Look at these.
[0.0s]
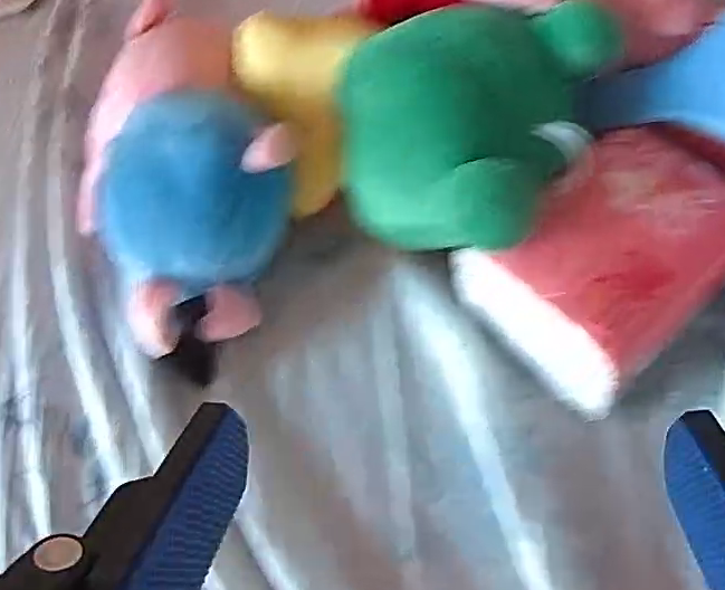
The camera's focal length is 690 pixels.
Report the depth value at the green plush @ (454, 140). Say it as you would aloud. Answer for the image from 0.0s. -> twenty-five centimetres
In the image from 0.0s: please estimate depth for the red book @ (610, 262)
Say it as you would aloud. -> twenty-five centimetres
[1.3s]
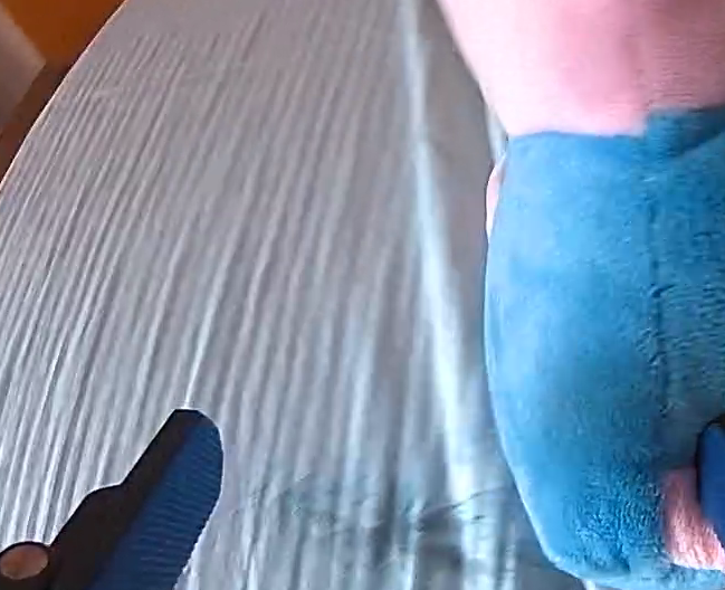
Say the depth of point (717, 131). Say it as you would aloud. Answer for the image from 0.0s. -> twenty-five centimetres
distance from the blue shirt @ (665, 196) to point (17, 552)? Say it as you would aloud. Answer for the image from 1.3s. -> twelve centimetres
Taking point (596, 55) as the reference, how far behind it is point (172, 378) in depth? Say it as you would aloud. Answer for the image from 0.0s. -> five centimetres
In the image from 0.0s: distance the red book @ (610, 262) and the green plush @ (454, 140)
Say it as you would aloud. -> eight centimetres
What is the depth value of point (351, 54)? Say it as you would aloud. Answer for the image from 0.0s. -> twenty-nine centimetres
